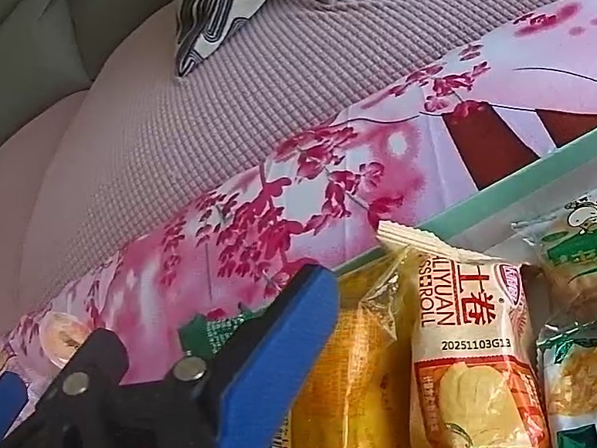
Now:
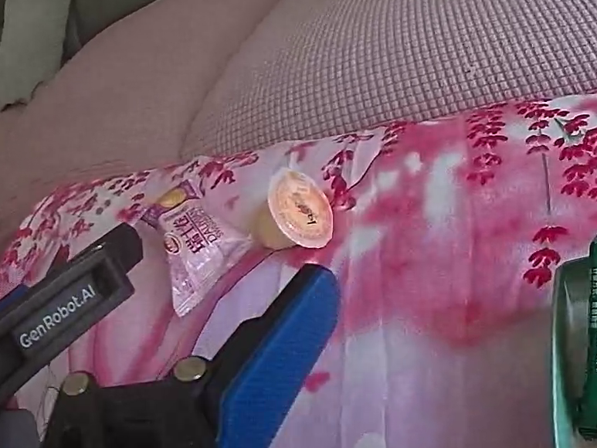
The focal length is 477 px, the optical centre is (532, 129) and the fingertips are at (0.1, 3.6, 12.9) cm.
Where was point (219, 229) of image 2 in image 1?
[30, 376]
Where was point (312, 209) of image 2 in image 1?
[77, 340]
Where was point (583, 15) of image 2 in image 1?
[249, 87]
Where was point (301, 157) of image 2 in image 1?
[74, 295]
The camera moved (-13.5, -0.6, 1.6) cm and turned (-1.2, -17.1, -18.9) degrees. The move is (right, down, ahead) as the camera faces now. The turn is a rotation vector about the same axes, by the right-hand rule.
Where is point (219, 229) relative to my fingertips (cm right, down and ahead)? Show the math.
In image 1: (30, 376)
Lens distortion: too large to triangulate
Depth ≈ 22.6 cm
Right of the camera ≈ -17.9 cm
Down from the camera ≈ 5.8 cm
Offset = (right, down, depth) - fingertips = (-17.9, 5.8, 22.6) - (0.1, 3.6, 12.9) = (-18.0, 2.2, 9.7) cm
Would the fingertips close on that exact spot? no
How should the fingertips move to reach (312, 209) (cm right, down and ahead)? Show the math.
In image 1: (77, 340)
Lens distortion: too large to triangulate
Depth ≈ 24.6 cm
Right of the camera ≈ -12.4 cm
Down from the camera ≈ 4.5 cm
Offset = (right, down, depth) - fingertips = (-12.4, 4.5, 24.6) - (0.1, 3.6, 12.9) = (-12.5, 0.9, 11.7) cm
Would the fingertips close on that exact spot? no
